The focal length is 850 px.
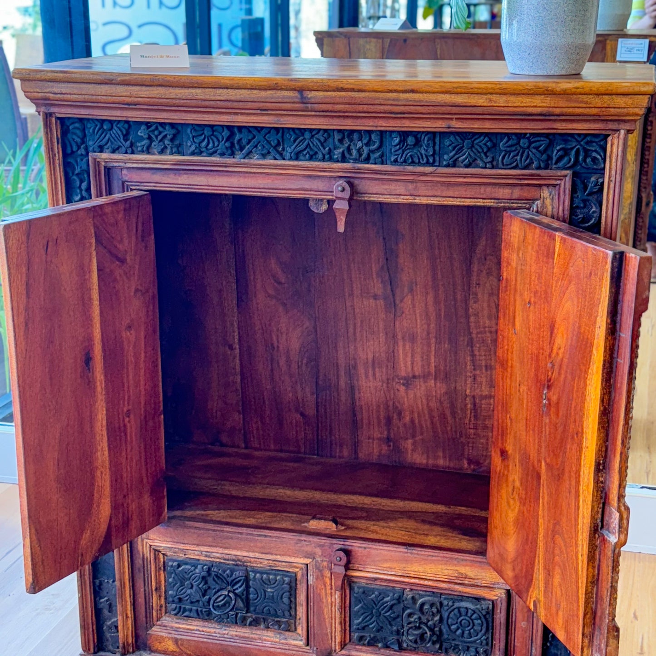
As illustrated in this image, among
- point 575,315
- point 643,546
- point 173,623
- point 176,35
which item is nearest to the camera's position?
point 575,315

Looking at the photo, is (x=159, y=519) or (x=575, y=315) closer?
(x=575, y=315)

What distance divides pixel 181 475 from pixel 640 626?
1.14m

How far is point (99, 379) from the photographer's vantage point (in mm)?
1538

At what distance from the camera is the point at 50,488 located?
4.80 feet

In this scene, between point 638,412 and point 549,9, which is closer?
point 549,9

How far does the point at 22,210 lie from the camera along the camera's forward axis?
260 cm

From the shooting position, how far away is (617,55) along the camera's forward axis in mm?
3098

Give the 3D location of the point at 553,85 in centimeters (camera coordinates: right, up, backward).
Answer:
(35, 38, -132)

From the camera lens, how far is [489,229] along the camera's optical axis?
1819mm

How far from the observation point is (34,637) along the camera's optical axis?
1.94 meters

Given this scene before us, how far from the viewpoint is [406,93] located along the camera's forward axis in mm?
1377

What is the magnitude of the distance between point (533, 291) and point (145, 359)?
0.76 m

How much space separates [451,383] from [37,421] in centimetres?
94

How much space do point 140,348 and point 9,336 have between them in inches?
12.8

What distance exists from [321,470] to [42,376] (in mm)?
770

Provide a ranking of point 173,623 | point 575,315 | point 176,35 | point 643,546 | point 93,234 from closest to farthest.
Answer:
point 575,315
point 93,234
point 173,623
point 643,546
point 176,35

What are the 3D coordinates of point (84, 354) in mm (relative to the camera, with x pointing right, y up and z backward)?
(-430, -47, -1496)

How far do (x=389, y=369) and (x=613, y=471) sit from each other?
0.80 m

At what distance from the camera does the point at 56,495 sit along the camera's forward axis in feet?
4.85

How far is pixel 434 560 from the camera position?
5.39 ft

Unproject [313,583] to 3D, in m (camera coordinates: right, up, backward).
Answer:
(-0.03, -0.52, -1.71)

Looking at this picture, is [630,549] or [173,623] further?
[630,549]
